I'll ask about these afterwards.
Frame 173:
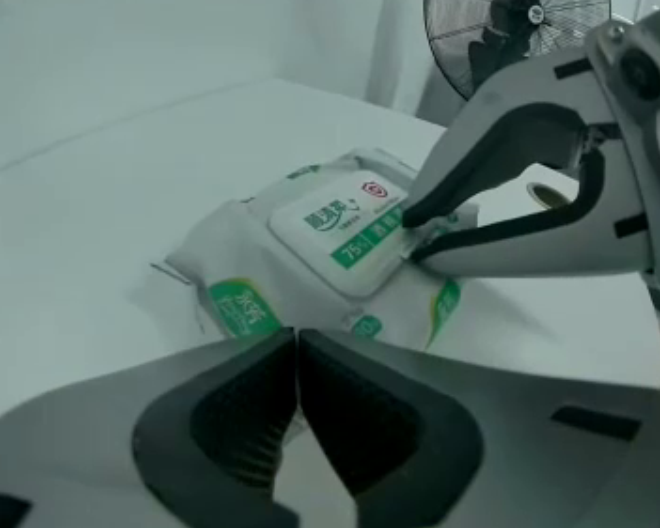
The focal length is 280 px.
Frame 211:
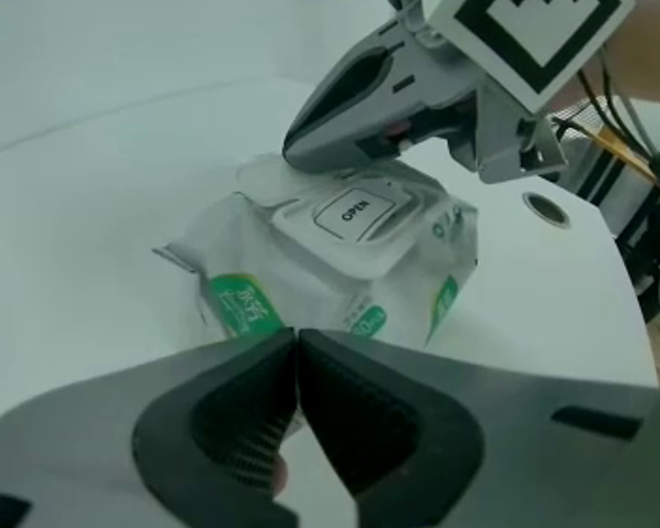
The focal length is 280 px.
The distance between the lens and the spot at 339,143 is 134 millimetres.
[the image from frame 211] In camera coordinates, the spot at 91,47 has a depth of 188 millimetres.
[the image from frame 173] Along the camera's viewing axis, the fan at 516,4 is 659 millimetres out.
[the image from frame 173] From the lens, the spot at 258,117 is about 344 millimetres away.
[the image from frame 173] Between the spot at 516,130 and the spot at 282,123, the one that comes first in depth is the spot at 516,130.
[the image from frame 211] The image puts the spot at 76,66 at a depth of 188 millimetres.
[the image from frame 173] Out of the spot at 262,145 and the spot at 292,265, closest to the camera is the spot at 292,265.
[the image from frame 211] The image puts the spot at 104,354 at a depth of 140 millimetres.
